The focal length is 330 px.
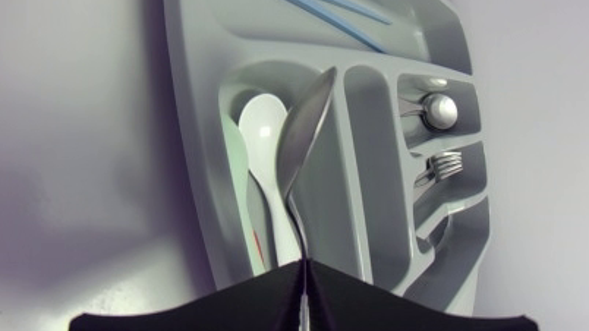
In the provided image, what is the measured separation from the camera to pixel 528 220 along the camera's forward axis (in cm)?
53.9

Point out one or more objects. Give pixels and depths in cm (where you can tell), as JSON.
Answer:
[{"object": "metal spoon", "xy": [304, 125]}, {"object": "white spoon", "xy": [257, 139], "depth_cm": 15.3}, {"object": "organizer", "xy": [191, 95], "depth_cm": 10.2}]

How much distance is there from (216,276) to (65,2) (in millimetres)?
121

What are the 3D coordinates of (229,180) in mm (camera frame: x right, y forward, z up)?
(-22, 110, -5)

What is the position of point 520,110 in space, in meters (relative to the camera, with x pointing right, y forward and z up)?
(0.424, 0.517, 0.109)

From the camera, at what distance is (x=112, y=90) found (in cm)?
11.2

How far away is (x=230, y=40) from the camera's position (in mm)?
113

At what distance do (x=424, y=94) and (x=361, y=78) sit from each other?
194 millimetres

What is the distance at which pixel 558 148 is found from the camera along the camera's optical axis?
1.567 ft

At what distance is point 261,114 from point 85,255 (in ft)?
0.314

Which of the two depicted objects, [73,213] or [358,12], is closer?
[73,213]

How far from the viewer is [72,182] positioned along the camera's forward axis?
0.099 meters

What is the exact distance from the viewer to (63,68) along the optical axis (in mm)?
97

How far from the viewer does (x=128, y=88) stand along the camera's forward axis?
0.385 feet

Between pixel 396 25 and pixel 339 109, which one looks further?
pixel 396 25

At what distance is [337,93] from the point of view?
0.149 meters

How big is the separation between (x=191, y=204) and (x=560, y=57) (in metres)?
0.646

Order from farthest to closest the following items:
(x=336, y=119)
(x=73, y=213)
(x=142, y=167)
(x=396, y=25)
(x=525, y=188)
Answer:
(x=525, y=188), (x=396, y=25), (x=336, y=119), (x=142, y=167), (x=73, y=213)
